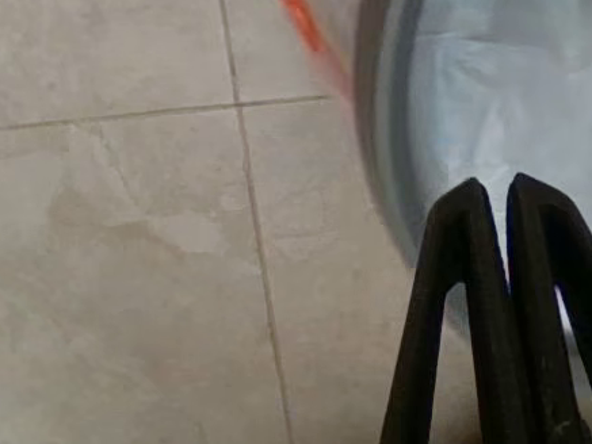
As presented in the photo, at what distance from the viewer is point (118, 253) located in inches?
24.83

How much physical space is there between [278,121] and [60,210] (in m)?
0.160

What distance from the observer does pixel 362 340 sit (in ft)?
2.166

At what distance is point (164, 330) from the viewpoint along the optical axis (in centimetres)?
65.7

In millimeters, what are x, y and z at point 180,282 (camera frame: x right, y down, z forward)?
(-79, 43, 639)

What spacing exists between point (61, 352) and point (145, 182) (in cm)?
15.3

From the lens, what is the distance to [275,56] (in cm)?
56.2

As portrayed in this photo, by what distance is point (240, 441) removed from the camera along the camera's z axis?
0.705 meters

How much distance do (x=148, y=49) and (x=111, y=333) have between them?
21.3 centimetres

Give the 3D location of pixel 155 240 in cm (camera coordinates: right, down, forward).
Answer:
(-9.4, 1.3, 62.4)

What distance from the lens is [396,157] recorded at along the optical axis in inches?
9.96

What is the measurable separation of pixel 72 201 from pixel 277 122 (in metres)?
0.148

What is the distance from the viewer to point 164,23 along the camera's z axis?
1.831 ft

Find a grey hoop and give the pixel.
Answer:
(386,19)

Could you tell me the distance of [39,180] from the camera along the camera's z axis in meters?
0.608
